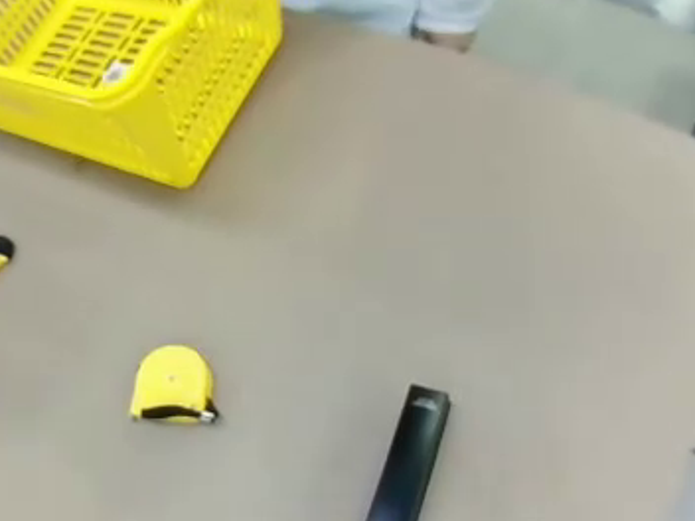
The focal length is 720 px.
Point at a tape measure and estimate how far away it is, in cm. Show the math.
Position in the image: (172, 385)
Edges: (135, 384), (214, 384)
Apparent span = 214 − 135 = 79 px
Physical span ≈ 6.3 cm
Distance = focal length × physical span ÷ apparent span = 720 × 6.3 ÷ 79 = 57.4 cm
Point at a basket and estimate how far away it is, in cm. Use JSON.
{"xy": [79, 4], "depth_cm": 73.9}
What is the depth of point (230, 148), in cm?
63.1
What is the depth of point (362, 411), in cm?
52.6
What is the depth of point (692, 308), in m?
0.491
